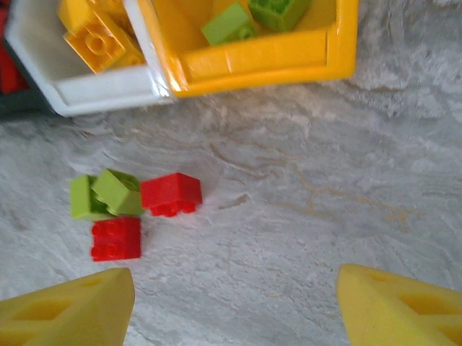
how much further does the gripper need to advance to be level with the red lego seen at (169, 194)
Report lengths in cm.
about 9.3 cm

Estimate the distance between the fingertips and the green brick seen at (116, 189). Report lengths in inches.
about 5.6 in

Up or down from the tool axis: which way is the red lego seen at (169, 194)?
down

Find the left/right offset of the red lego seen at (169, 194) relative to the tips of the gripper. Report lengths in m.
0.042 m to the left

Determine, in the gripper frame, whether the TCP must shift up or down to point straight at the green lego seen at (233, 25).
up

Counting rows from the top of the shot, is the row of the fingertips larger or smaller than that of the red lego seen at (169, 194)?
larger

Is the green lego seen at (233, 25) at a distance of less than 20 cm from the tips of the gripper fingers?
yep

